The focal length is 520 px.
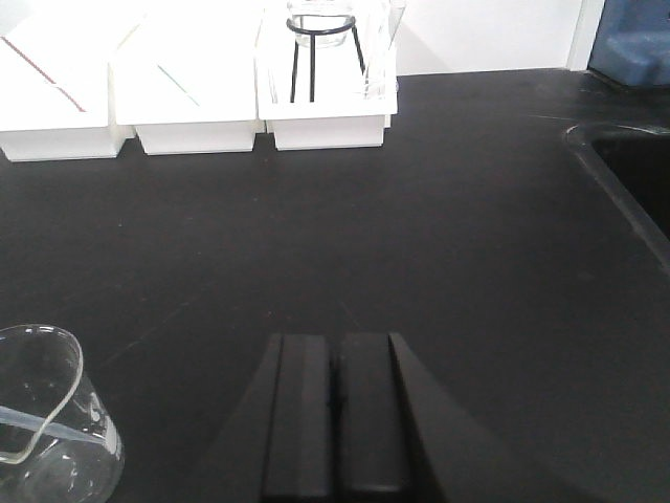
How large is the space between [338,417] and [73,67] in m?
0.75

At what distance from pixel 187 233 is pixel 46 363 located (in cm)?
22.4

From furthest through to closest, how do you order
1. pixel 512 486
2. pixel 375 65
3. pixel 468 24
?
pixel 468 24 → pixel 375 65 → pixel 512 486

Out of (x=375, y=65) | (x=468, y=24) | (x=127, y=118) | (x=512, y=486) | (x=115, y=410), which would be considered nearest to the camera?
(x=512, y=486)

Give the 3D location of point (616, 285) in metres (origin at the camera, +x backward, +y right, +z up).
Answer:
(-0.427, 0.229, -0.041)

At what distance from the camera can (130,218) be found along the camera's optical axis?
51.9 centimetres

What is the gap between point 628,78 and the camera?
703mm

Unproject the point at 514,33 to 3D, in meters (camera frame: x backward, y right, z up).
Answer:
(-0.752, 0.257, 0.292)

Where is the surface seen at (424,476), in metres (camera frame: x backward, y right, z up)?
(-0.073, 0.012, -0.034)

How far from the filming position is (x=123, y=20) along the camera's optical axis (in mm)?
710

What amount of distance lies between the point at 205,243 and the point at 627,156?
0.48 meters

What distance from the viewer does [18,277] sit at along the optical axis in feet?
1.49

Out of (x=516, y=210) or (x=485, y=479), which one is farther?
(x=516, y=210)

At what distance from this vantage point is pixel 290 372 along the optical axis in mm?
100

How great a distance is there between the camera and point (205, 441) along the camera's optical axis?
0.33 meters

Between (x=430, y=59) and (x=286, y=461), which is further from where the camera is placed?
(x=430, y=59)

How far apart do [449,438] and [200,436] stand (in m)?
0.29

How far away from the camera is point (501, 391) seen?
1.156 ft

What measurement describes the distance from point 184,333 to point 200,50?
0.47 metres

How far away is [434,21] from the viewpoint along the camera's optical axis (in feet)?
2.42

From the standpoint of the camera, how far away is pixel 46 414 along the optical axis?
0.30 meters

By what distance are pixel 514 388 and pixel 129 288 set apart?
313 millimetres

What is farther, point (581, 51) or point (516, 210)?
point (581, 51)
